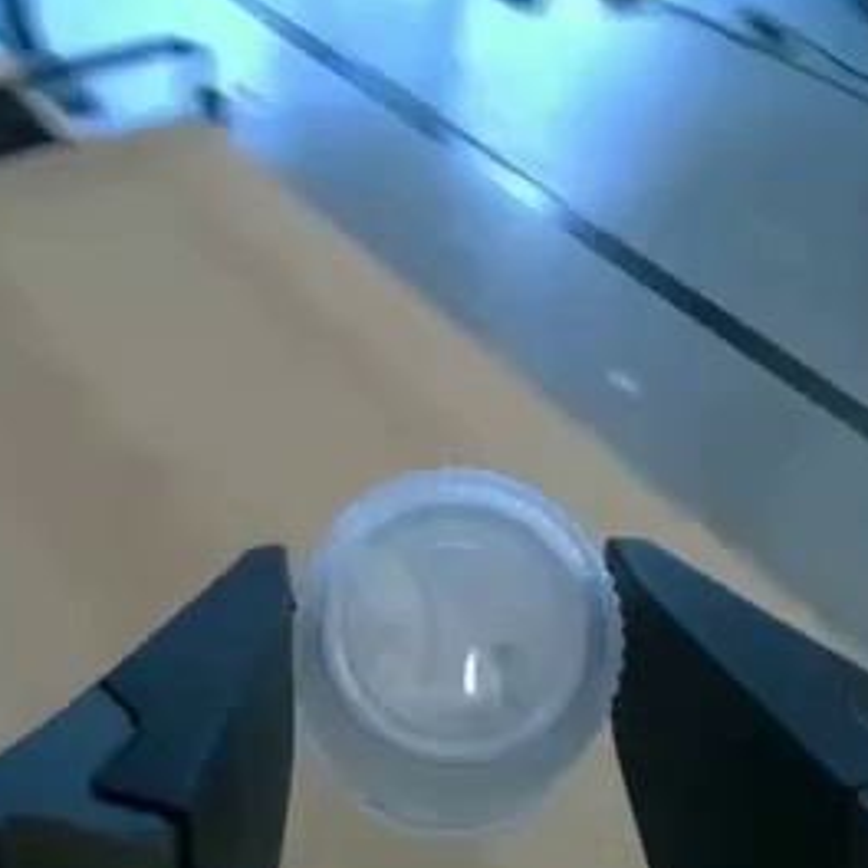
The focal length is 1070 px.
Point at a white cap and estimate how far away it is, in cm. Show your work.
Pixel: (458, 636)
Endpoints: (458, 471), (458, 830)
Apparent size = 830 - 471 = 359 px
True size ≈ 3.3 cm
Distance from the camera = focal length * true size / apparent size = 1070 * 3.3 / 359 = 9.8 cm
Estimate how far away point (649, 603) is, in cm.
8.9
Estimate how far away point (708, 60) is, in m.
2.782
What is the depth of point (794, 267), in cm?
213.2
